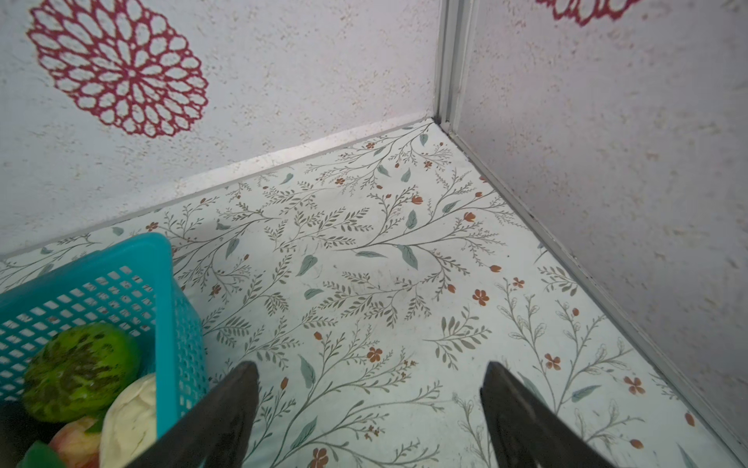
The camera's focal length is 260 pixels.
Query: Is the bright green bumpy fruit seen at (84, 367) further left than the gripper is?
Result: yes
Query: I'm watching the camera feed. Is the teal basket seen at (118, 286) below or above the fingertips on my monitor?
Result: above
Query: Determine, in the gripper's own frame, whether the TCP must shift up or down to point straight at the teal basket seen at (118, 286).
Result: down
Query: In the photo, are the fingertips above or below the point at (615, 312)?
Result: below
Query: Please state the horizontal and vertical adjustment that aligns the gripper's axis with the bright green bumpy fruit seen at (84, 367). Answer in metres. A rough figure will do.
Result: 0.24 metres left, then 0.11 metres down
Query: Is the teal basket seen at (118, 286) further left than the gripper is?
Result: yes
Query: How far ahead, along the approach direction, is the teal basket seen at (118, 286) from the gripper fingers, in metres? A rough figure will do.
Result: approx. 0.15 metres
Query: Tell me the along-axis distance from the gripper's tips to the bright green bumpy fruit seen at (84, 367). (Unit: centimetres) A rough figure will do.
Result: approx. 9 centimetres
